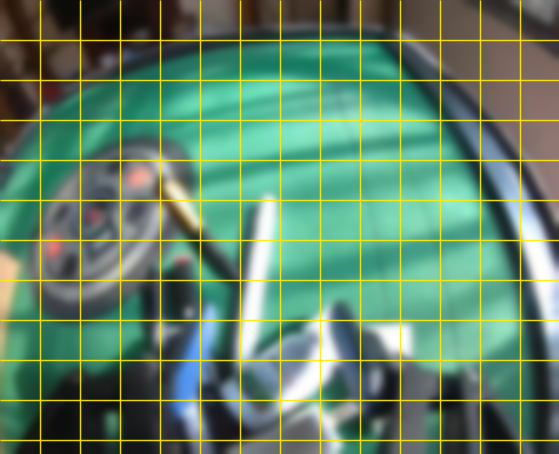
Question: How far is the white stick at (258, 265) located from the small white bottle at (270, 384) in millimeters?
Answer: Looks like 79 millimetres.

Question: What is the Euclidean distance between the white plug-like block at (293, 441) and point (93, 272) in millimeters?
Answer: About 208 millimetres apart.

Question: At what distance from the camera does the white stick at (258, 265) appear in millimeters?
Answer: I'd say 174 millimetres.

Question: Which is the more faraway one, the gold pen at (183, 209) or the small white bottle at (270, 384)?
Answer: Farther: the gold pen

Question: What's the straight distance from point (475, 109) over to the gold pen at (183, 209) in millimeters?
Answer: roughly 367 millimetres

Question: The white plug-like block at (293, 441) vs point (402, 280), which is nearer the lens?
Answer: The white plug-like block at (293, 441) is closer to the camera.

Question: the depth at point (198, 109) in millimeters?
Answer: Roughly 309 millimetres.

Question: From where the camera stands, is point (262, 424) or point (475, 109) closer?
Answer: Closer: point (262, 424)

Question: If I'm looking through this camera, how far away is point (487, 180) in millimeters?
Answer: I'd estimate 204 millimetres.

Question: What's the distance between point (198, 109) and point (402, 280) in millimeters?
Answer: Roughly 298 millimetres.

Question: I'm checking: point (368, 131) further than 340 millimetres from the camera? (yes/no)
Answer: no

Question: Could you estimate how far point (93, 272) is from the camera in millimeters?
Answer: Estimated at 195 millimetres.

